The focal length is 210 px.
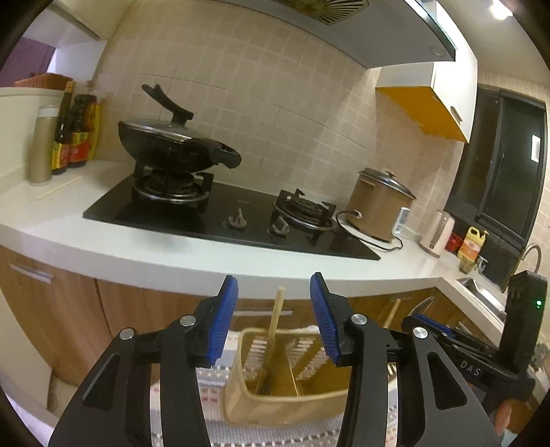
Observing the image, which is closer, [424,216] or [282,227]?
[282,227]

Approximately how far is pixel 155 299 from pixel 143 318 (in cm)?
6.7

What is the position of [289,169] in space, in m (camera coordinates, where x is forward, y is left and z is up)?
(0.900, -0.064, 0.255)

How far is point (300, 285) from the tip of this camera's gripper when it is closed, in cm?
24.0

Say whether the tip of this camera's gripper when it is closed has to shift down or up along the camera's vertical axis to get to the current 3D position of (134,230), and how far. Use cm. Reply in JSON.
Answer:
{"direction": "up", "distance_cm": 3.1}

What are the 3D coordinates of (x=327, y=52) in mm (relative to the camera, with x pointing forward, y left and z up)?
(687, -235, 788)

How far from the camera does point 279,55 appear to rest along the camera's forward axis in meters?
0.652

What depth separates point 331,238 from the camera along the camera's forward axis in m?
0.574

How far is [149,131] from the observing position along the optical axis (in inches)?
12.99

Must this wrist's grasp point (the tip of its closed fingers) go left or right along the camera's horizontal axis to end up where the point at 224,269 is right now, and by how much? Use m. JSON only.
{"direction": "left", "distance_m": 0.074}

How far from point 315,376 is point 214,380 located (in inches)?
5.62

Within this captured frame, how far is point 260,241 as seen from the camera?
412 millimetres

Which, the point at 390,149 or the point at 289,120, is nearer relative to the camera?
the point at 289,120

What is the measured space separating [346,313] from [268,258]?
29.8 centimetres

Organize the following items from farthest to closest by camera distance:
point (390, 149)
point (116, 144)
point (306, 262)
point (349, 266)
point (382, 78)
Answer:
point (390, 149), point (382, 78), point (116, 144), point (349, 266), point (306, 262)

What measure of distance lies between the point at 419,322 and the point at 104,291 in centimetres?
44.5

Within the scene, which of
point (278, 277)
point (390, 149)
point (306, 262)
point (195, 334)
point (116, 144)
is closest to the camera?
point (195, 334)

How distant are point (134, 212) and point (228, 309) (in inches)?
14.10

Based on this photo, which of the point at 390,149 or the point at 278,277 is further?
the point at 390,149

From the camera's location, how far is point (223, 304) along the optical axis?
9.3 cm

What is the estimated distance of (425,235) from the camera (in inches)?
38.52

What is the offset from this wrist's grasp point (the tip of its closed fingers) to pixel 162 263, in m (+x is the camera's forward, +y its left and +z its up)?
(0.131, 0.156, -0.015)

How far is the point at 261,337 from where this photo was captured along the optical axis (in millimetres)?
179

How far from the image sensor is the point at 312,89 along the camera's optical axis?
0.761 m

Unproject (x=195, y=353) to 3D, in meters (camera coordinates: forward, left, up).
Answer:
(0.064, 0.029, -0.046)

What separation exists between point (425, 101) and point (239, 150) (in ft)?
2.964

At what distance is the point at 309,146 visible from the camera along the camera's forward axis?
88.1 centimetres
